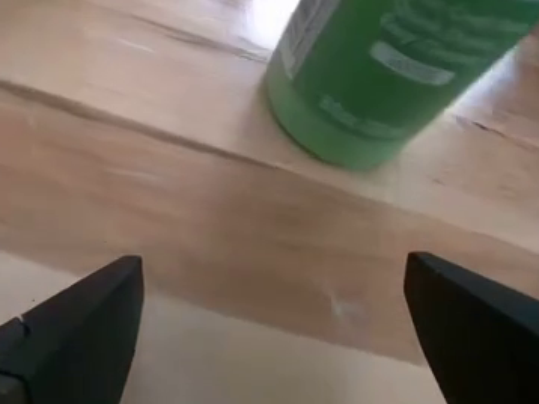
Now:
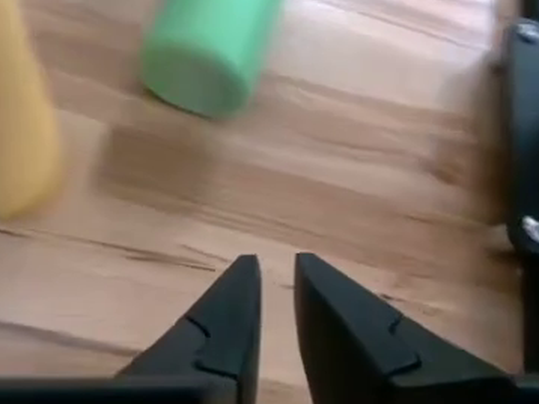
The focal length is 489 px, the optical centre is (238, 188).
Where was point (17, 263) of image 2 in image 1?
[22, 19]
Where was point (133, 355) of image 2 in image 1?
[178, 143]
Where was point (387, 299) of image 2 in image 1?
[484, 129]
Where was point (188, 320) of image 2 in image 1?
on the gripper
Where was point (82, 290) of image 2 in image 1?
[107, 60]
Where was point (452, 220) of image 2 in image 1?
[537, 65]
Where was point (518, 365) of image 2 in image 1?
out of view
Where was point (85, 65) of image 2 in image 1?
out of view
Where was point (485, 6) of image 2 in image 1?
out of view
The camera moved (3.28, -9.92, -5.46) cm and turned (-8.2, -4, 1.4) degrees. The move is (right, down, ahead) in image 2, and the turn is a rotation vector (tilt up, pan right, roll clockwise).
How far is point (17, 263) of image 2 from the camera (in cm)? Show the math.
Match in image 1: (22, 19)
Lens distortion: small
With the camera's turn undone = (22, 19) rotated by (8.2, 4, -1.4) degrees = (45, -52)
Parallax in y = -52 − 263 = -315 px
Pixels from centre = -52 − 188 = -240 px
Depth = (focal length × move down − pixels from centre × move ahead) / parallax = (489 × (-9.92) − (-240) × (-5.46)) / (-315) = (-4850.88 − 1310.4) / (-315) = -6161.28 / (-315) = 19.6 cm
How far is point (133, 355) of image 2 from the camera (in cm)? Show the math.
Match in image 1: (178, 143)
Lens distortion: small
With the camera's turn undone = (178, 143) rotated by (8.2, 4, -1.4) degrees = (209, 73)
Parallax in y = 73 − 355 = -282 px
Pixels from centre = 73 − 188 = -115 px
Depth = (focal length × move down − pixels from centre × move ahead) / parallax = (489 × (-9.92) − (-115) × (-5.46)) / (-282) = (-4850.88 − 627.9) / (-282) = -5478.78 / (-282) = 19.4 cm
